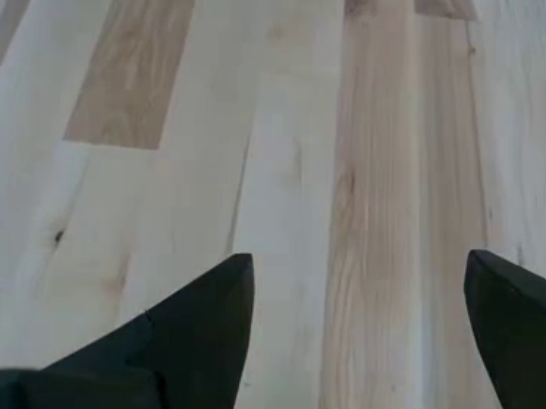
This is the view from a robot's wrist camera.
Query: Identify the one closer to the camera: the spot at (411, 295) or the spot at (78, 115). Return JSON.
Result: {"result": "spot at (411, 295)"}
Query: I'd like to know how much farther the spot at (232, 100) is than the spot at (518, 279) from where the camera is. Report lengths in mm. Return JSON.
Result: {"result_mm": 169}
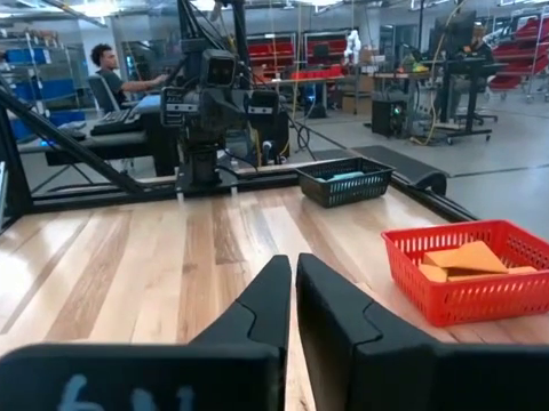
Query: Identify the one closer to the camera: the spot at (23, 240) or the spot at (22, 316). Return JSON.
Result: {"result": "spot at (22, 316)"}
Query: I'd like to know how much farther the spot at (405, 47) is than the spot at (300, 201) from where the camera is. Report lengths in mm. Return JSON.
Result: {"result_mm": 3461}
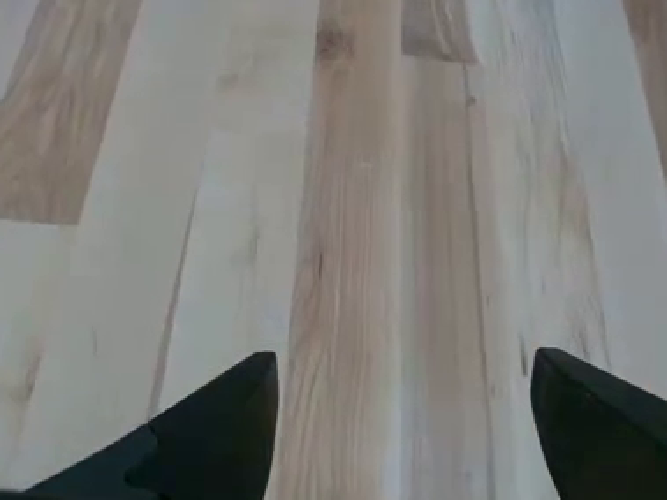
Query: Identify the one closer to the camera: the spot at (155, 308) or the spot at (175, 414). Return JSON.
Result: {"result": "spot at (175, 414)"}
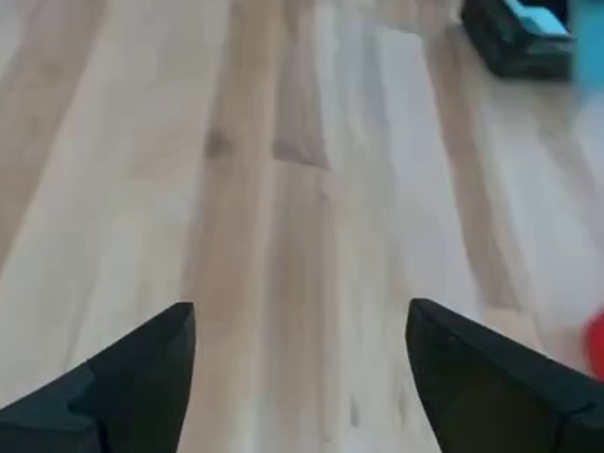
Query: Identify the one closer to the camera: the spot at (146, 222) or the spot at (345, 75). Return JSON.
Result: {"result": "spot at (146, 222)"}
